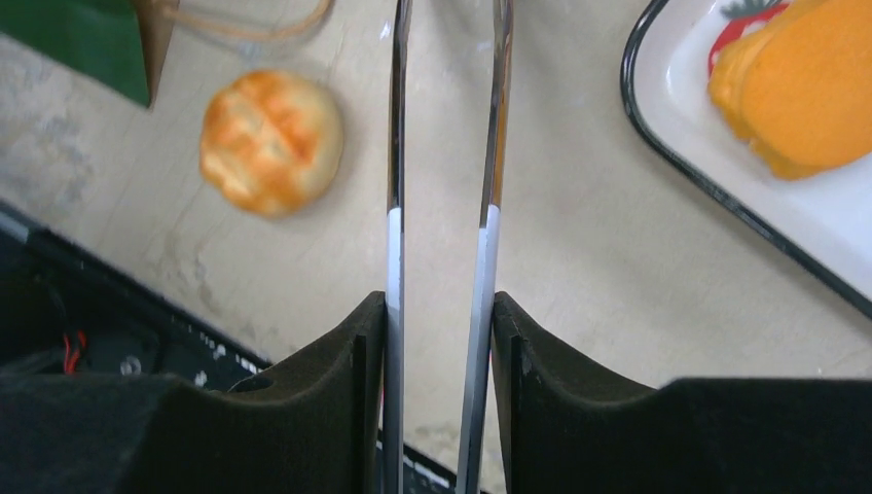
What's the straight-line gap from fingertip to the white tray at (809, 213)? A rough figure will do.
I estimate 19 centimeters.
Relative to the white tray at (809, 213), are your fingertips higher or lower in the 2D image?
In the 2D image, the fingertips appear lower than the white tray at (809, 213).
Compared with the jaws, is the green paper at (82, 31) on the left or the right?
I'm going with left.
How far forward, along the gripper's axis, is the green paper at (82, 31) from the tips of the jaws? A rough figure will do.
Close to 18 centimeters.
